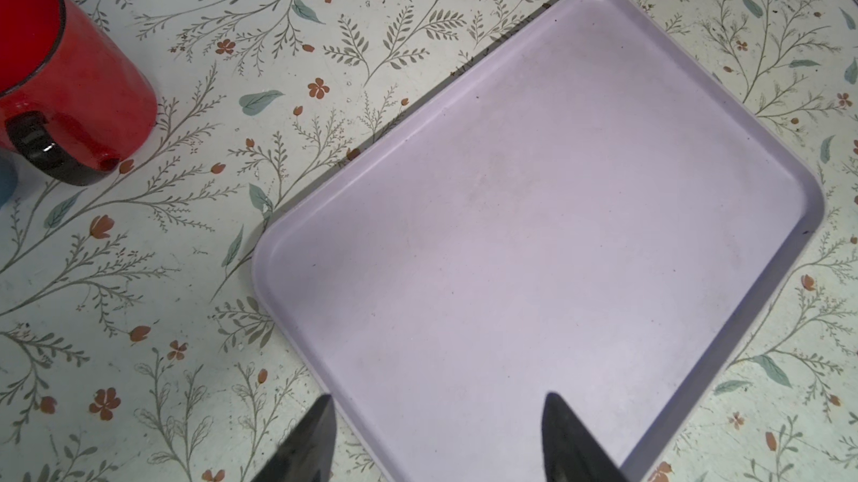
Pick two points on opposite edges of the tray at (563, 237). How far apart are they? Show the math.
True size ≈ 38.6 cm
Edge pixels: (355, 430), (754, 118)
Size in pixels = √((754 − 355)² + (430 − 118)²) = 507 px
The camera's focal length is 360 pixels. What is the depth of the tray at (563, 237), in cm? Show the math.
Distance = focal length × true size / size in pixels = 360 × 38.6 / 507 = 27.4 cm
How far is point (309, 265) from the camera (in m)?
0.247
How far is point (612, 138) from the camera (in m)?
0.296
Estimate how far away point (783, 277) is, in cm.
26.7
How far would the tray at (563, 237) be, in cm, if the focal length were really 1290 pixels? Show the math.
Distance = focal length × true size / size in pixels = 1290 × 38.6 / 507 = 98.2 cm
